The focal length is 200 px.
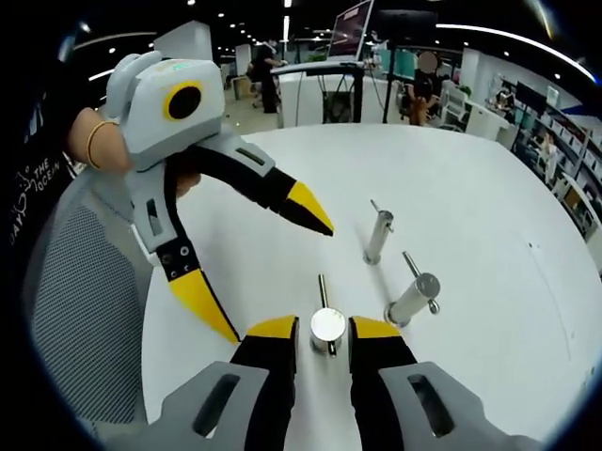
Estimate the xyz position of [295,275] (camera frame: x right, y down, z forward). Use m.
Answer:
(-0.017, 0.045, 0.191)

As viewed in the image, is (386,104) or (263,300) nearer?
(263,300)

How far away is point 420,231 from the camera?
22.3 centimetres

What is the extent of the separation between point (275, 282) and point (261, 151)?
120mm

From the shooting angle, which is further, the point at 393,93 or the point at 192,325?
the point at 393,93

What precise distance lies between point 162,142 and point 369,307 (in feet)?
0.677

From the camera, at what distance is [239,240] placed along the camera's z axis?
22.2 cm

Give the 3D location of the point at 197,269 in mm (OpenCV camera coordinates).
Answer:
(-65, 22, 97)

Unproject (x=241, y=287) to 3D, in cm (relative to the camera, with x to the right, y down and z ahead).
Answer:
(-7.1, 5.8, 18.1)

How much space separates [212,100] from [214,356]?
200 millimetres

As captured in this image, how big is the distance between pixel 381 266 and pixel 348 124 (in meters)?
0.428

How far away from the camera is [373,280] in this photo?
0.184 meters

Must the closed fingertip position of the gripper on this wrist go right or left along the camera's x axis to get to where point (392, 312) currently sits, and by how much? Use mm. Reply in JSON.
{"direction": "right", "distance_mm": 63}

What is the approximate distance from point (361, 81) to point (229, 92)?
15.886ft

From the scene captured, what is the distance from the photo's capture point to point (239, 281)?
0.609ft

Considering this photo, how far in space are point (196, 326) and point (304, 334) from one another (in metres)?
0.105

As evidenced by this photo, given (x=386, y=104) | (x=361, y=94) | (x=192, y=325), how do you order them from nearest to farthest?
(x=192, y=325)
(x=361, y=94)
(x=386, y=104)

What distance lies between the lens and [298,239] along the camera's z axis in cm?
22.1

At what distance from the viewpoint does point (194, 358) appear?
0.129 m

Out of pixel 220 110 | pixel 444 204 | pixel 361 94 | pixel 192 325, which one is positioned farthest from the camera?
pixel 361 94

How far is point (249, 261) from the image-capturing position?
202mm

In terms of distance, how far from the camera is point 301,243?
21.7 cm

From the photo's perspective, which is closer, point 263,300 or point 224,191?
point 263,300

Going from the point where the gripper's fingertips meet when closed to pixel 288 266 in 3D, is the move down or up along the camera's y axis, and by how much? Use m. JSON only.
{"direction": "up", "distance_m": 0.025}

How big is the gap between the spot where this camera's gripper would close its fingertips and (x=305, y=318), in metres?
0.041

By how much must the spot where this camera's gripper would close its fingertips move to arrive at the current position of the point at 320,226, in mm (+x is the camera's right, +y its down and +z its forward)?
(1, -64, 25)

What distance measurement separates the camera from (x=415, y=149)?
15.00 inches
